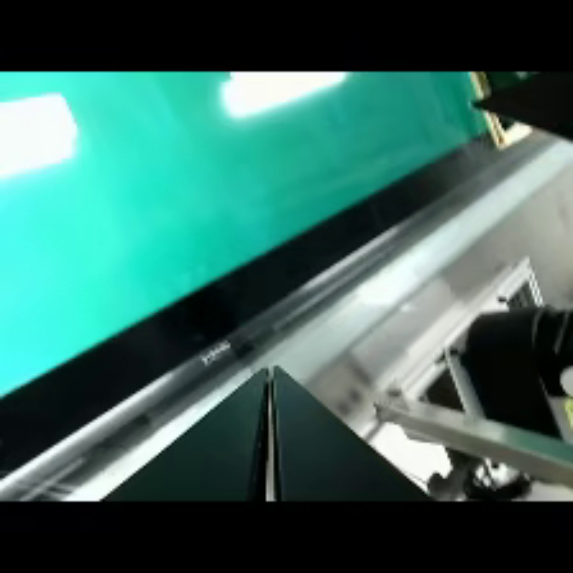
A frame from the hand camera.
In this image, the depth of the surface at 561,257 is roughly 0.890m.
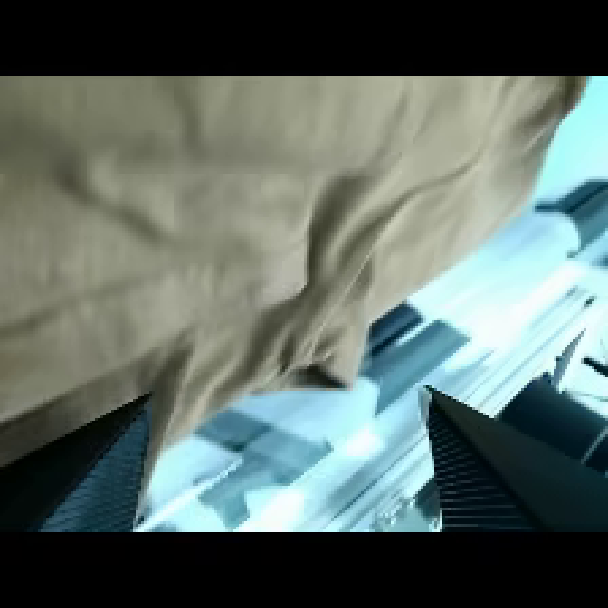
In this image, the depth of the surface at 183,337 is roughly 0.274m.
